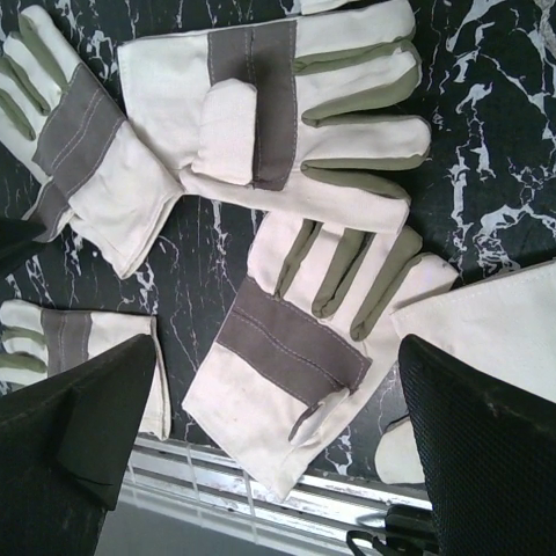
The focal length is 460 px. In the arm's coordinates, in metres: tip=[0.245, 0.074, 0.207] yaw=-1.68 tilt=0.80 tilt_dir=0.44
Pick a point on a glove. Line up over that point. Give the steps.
Glove: at (45, 107)
Spot straight below the gripper: (405, 264)
Gap right in the image ≈ -0.346 m
Gap up in the image ≈ 0.125 m
Image right, in the arm's axes = (cos(yaw), sin(yaw)) = (cos(-1.68), sin(-1.68)) = (-0.109, -0.994)
Image up, in the arm's axes = (-sin(yaw), cos(yaw)) = (0.994, -0.109)
Move = gap right * image right + gap up * image up = -0.346 * (-0.109, -0.994) + 0.125 * (0.994, -0.109) = (0.162, 0.330) m
New position = tip + move = (0.245, 0.074) + (0.162, 0.330) = (0.407, 0.404) m
Distance to move = sqrt(0.162^2 + 0.330^2) = 0.368 m
Lined up to begin with (within 0.02 m)? 0.368 >= 0.02, so no
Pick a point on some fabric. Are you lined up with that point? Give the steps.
Fabric: at (285, 377)
Spot straight below the gripper: (405, 264)
Gap right in the image ≈ -0.097 m
Gap up in the image ≈ -0.105 m
Image right, in the arm's axes = (cos(yaw), sin(yaw)) = (cos(-1.68), sin(-1.68)) = (-0.109, -0.994)
Image up, in the arm's axes = (-sin(yaw), cos(yaw)) = (0.994, -0.109)
Move = gap right * image right + gap up * image up = -0.097 * (-0.109, -0.994) + (-0.105) * (0.994, -0.109) = (-0.094, 0.108) m
New position = tip + move = (0.245, 0.074) + (-0.094, 0.108) = (0.151, 0.182) m
Distance to move = sqrt((-0.094)^2 + 0.108^2) = 0.143 m
Lined up (within 0.02 m)? 0.143 >= 0.02, so no
